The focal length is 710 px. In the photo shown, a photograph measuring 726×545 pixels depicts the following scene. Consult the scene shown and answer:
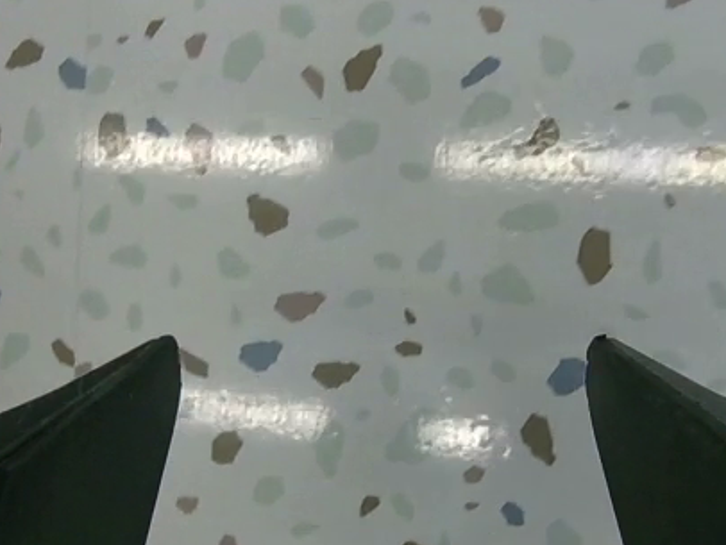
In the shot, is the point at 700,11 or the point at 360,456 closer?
the point at 700,11

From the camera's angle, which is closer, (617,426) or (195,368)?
(617,426)

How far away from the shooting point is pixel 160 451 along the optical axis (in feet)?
0.45

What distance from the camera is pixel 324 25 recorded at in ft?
0.91

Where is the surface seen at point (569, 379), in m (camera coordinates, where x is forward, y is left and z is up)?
(0.257, -0.076, -0.040)

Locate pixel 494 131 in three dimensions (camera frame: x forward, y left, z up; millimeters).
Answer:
(261, -49, 53)

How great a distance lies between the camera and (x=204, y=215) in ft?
0.95

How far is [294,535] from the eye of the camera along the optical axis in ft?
0.94

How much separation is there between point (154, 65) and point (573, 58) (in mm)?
169

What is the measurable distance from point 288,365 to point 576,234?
12.3 centimetres

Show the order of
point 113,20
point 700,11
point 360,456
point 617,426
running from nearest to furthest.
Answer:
point 617,426, point 700,11, point 360,456, point 113,20

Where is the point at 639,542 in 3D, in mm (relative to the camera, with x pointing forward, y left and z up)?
(117, -47, -46)

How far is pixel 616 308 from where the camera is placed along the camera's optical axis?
0.828 ft

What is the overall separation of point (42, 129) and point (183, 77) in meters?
0.07

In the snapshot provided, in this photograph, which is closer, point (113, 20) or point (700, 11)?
point (700, 11)

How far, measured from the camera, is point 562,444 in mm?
259

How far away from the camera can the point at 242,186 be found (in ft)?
0.94

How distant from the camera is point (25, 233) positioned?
12.31 inches

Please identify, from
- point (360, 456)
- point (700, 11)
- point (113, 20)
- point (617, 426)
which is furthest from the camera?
point (113, 20)

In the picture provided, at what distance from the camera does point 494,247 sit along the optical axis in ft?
0.86

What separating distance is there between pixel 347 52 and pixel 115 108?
10.3 cm

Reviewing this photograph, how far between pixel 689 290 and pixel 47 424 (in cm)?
21.9

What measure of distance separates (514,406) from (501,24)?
14.3cm
